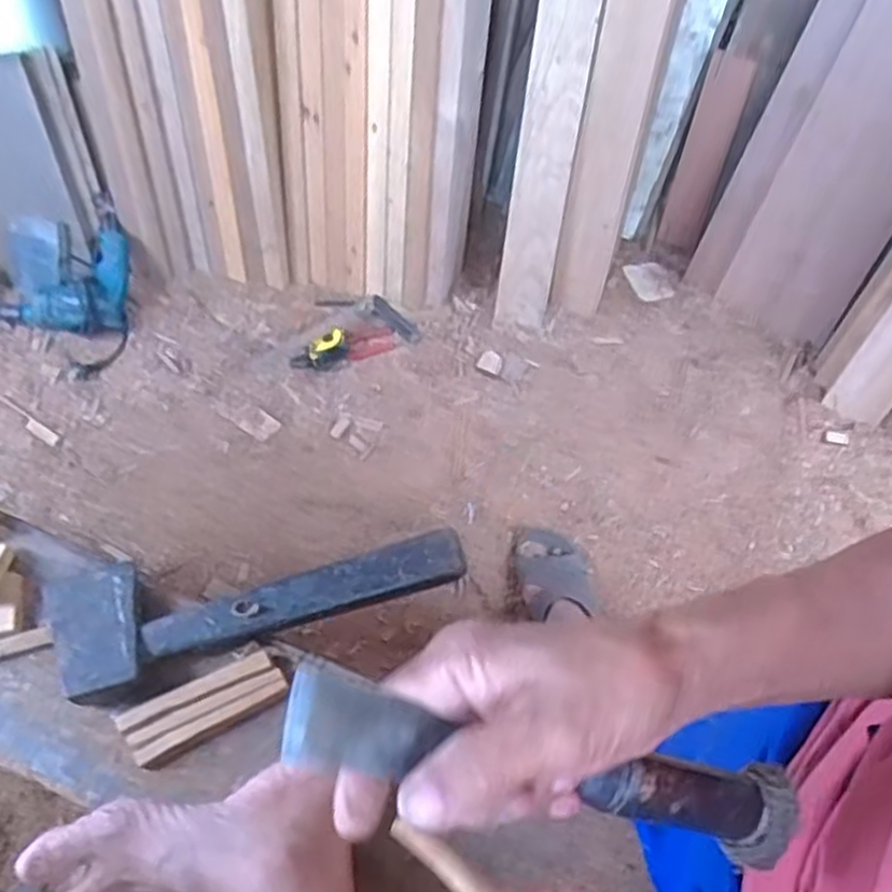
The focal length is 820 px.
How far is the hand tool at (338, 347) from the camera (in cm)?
148.4
